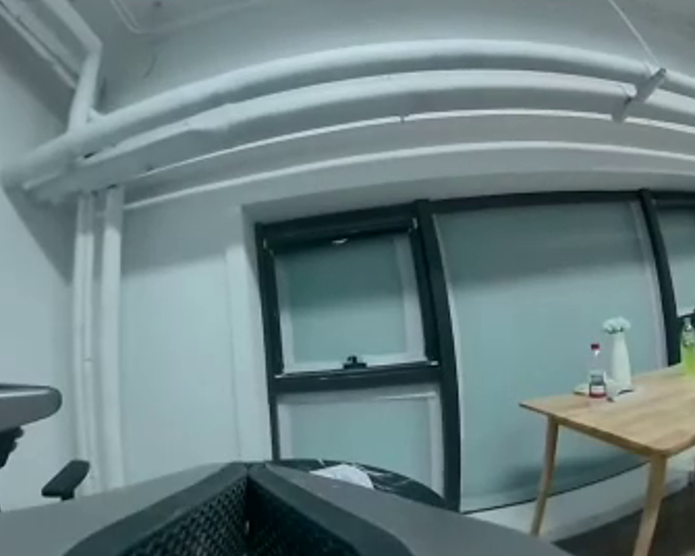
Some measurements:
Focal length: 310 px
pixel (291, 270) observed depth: 170 cm
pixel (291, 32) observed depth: 154 cm
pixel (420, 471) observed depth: 152 cm
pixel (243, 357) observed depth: 128 cm
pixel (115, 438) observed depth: 100 cm
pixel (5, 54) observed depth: 84 cm
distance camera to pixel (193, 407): 122 cm
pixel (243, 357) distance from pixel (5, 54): 214 cm
